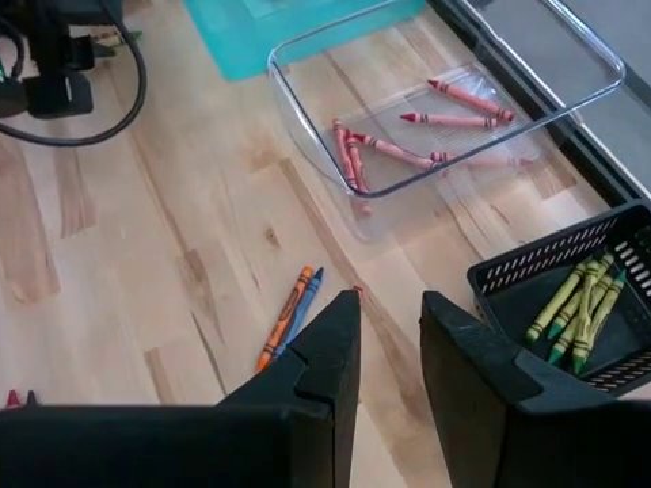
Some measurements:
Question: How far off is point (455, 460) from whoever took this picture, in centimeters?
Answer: Looks like 8.1 centimeters.

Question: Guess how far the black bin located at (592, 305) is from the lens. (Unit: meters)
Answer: Estimated at 0.325 meters.

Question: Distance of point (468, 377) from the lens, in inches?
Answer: I'd say 2.9 inches.

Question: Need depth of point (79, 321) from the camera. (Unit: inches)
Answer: 14.2 inches from the camera.

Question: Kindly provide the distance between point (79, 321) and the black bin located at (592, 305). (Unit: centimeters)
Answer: About 40.1 centimeters, straight-line.

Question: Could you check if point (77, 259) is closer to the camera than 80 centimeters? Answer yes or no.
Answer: Yes

